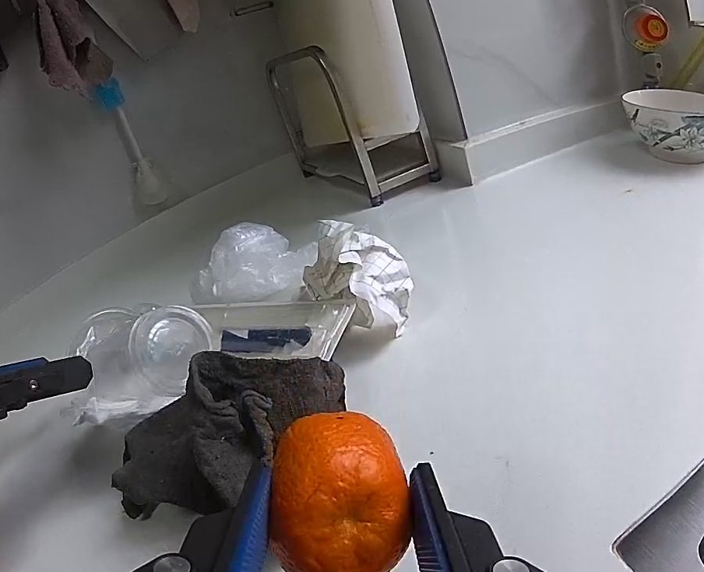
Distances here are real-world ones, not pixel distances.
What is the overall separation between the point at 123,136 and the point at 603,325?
568 millimetres

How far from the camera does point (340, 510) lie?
95mm

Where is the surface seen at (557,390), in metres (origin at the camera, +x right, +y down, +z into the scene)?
(0.097, 0.046, 0.206)

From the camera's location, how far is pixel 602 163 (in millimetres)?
420

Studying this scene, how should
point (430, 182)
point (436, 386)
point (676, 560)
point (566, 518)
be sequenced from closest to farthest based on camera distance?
point (676, 560)
point (566, 518)
point (436, 386)
point (430, 182)

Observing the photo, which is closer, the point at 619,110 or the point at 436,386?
the point at 436,386

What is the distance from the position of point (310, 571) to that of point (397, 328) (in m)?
0.187

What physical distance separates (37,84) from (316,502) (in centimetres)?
62.4

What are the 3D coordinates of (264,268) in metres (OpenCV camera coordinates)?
(-0.062, -0.014, 0.340)

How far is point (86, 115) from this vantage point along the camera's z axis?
0.515m

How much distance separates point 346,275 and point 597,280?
153mm

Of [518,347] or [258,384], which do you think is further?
[518,347]

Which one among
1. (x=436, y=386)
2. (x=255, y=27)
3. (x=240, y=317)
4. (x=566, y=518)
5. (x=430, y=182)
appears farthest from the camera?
(x=255, y=27)

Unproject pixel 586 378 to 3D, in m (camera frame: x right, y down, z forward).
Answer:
(0.112, 0.040, 0.206)

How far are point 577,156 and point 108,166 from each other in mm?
551

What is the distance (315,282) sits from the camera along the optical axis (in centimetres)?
26.7

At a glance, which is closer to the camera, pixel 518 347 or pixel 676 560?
pixel 676 560

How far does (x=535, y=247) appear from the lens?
320 mm

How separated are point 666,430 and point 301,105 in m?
0.516

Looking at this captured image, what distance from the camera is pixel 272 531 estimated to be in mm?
98

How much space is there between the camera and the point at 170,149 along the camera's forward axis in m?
0.573

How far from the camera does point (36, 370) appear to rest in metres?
0.205

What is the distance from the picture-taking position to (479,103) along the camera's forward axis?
433mm
